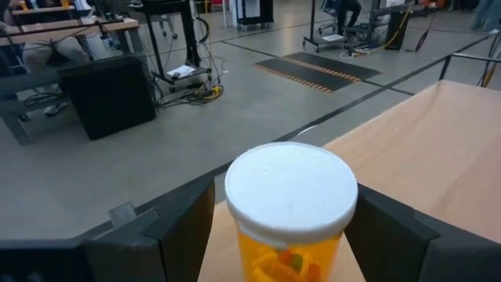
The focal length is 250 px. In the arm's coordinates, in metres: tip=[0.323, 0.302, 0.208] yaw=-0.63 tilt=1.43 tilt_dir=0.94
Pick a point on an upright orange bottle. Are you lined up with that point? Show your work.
Upright orange bottle: pixel (290, 215)
Where the gripper would land if lowered straight down: (276, 187)
Gap right in the picture: about 0.002 m
Gap up in the picture: about -0.028 m
Picture right, in the arm's axes = (cos(yaw), sin(yaw)) = (cos(-0.63), sin(-0.63)) = (0.808, -0.589)
Picture up, in the arm's axes = (-sin(yaw), cos(yaw)) = (0.589, 0.808)
Move = gap right * picture right + gap up * picture up = 0.002 * (0.808, -0.589) + (-0.028) * (0.589, 0.808) = (-0.015, -0.024) m
New position = tip + move = (0.323, 0.302) + (-0.015, -0.024) = (0.308, 0.278) m
Length of the move = sqrt((-0.015)^2 + (-0.024)^2) = 0.028 m
Lined up (within 0.02 m)? 0.028 >= 0.02, so no
